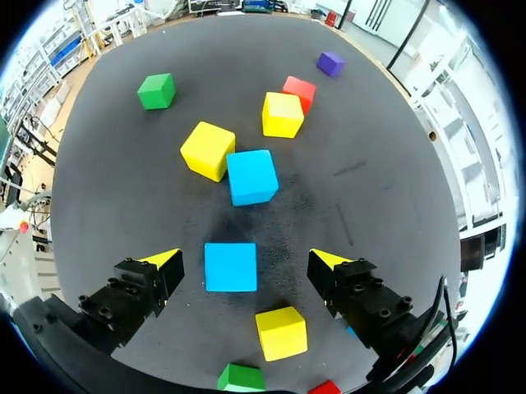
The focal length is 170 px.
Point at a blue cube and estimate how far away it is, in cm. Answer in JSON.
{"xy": [252, 178], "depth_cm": 10.9}
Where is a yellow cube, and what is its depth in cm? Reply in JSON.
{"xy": [209, 144], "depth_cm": 11.4}
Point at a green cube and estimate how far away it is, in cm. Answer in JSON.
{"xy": [156, 92], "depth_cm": 13.4}
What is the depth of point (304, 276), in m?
0.12
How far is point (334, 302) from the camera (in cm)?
6.5
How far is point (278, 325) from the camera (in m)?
0.09
